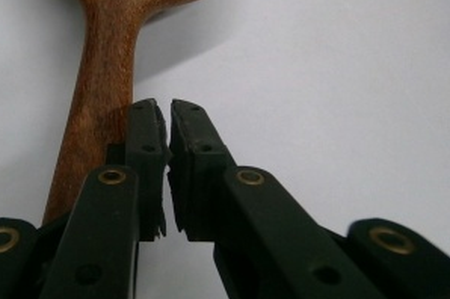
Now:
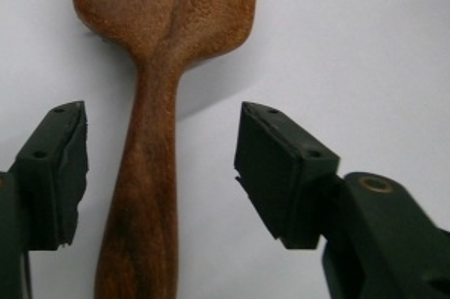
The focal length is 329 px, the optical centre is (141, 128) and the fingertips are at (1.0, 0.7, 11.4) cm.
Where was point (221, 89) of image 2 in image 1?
[192, 43]
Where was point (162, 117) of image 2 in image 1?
[116, 76]
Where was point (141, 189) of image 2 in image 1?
[87, 162]
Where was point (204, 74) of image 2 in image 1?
[172, 26]
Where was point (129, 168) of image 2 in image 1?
[74, 136]
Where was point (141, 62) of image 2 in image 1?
[90, 6]
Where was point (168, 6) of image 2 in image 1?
out of view
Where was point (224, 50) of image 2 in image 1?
out of view
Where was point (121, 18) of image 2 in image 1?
out of view
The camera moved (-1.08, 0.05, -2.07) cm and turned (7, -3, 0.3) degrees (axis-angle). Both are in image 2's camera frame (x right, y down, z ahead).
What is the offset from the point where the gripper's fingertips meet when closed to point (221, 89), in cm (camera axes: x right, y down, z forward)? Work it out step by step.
Match in image 1: (192, 43)
Lens distortion: small
Without the rotation = (192, 43) rotated by (-7, 3, -0.3) degrees = (208, 84)
Shift in x = 208 − 221 = -13 px
Pixels from centre = 208 − 141 = 67 px
Depth = (focal length × move right − pixels from centre × move ahead) / shift = (329 × (-1.08) − 67 × (-2.07)) / (-13) = (-355.32 − (-138.69)) / (-13) = -216.63 / (-13) = 16.7 cm
Right of the camera = (x − centre x) × depth / focal length = (221 − 141) × 16.7 / 329 = 4.1 cm
Down from the camera = (y − centre y) × depth / focal length = (89 − 128) × 16.7 / 329 = -2.0 cm
Offset = (right, down, depth) − fingertips = (4.1, -2.0, 16.7) − (1.0, 0.7, 11.4) = (3.1, -2.7, 5.3) cm
If I closed now, would that point be between the fingertips? no
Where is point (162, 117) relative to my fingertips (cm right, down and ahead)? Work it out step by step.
Match in image 1: (116, 76)
Lens distortion: small
Without the rotation = (116, 76) rotated by (-7, 3, -0.3) degrees = (133, 117)
Shift in x = 133 − 162 = -29 px
Pixels from centre = 133 − 141 = -8 px
Depth = (focal length × move right − pixels from centre × move ahead) / shift = (329 × (-1.08) − (-8) × (-2.07)) / (-29) = (-355.32 − 16.56) / (-29) = -371.88 / (-29) = 12.8 cm
Right of the camera = (x − centre x) × depth / focal length = (162 − 141) × 12.8 / 329 = 0.8 cm
Down from the camera = (y − centre y) × depth / focal length = (117 − 128) × 12.8 / 329 = -0.4 cm
Offset = (right, down, depth) − fingertips = (0.8, -0.4, 12.8) − (1.0, 0.7, 11.4) = (-0.2, -1.1, 1.4) cm
If I closed now, would that point be between the fingertips? no
